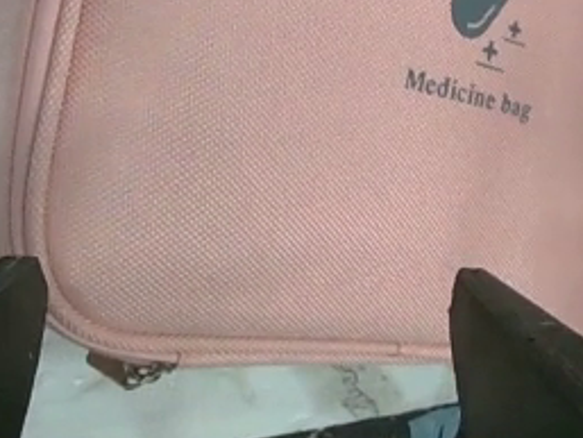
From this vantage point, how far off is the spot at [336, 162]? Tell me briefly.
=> The depth of the spot at [336, 162] is 0.245 metres.
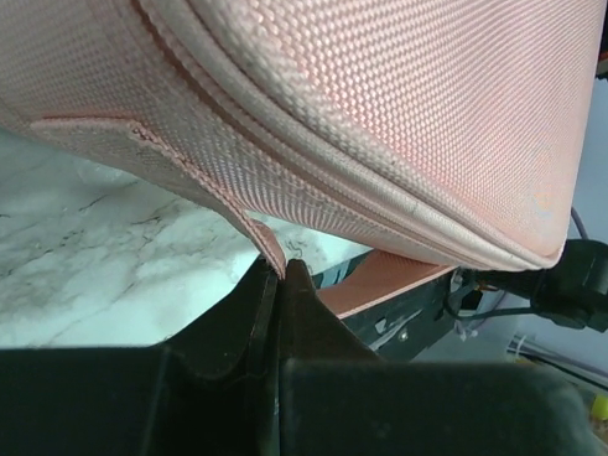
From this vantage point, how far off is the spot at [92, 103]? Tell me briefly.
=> The depth of the spot at [92, 103] is 0.088 metres.
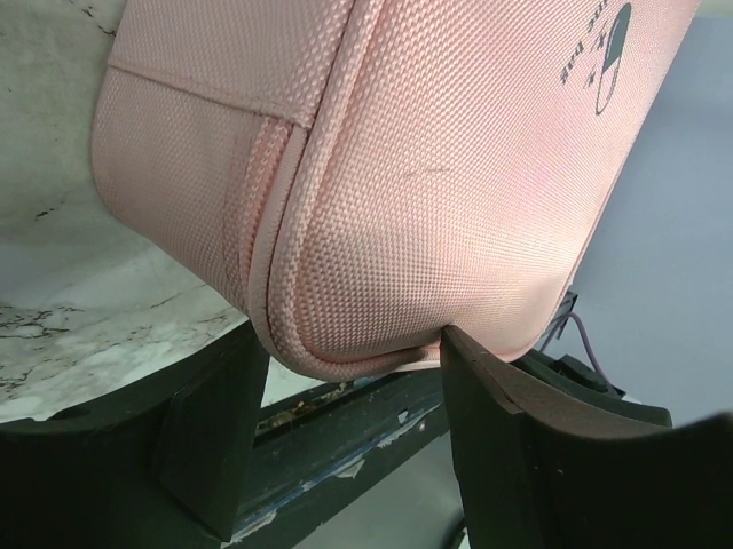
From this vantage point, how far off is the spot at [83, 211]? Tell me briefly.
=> The depth of the spot at [83, 211] is 0.139 metres.
